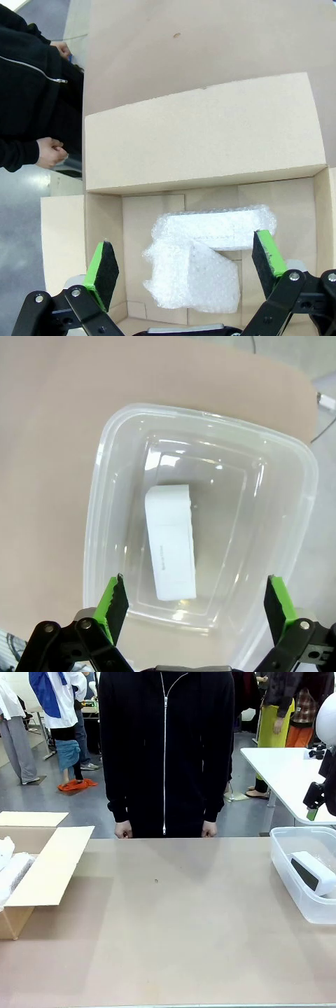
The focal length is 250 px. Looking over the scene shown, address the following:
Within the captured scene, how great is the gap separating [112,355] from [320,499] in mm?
1176

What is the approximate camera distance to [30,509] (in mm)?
356

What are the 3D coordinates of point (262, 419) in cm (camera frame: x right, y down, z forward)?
(11.9, -10.8, 29.6)

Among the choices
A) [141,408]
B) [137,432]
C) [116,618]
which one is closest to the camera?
[116,618]

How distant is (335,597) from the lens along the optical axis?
124.8 cm

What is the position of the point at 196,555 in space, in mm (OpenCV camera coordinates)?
(40, 72, 348)

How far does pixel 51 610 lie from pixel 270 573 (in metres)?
0.375

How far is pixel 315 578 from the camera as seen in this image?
1.217 m

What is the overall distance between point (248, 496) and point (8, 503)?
368mm

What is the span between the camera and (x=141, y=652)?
1.326 ft

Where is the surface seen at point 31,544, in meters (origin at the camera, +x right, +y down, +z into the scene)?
(-0.223, 0.064, 0.371)

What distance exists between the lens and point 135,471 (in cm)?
31.8

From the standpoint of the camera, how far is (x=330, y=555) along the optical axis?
46.07 inches

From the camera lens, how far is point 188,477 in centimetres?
32.2

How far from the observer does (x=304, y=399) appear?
0.283 metres

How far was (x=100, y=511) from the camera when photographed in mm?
250

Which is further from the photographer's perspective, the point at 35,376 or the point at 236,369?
the point at 35,376

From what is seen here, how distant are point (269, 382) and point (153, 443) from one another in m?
0.170

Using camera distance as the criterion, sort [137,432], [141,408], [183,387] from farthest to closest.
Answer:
[183,387] > [137,432] > [141,408]

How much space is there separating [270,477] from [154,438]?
15.6cm

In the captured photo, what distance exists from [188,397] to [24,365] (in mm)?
255

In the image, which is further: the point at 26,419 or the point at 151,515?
the point at 26,419

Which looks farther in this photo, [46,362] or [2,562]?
[2,562]
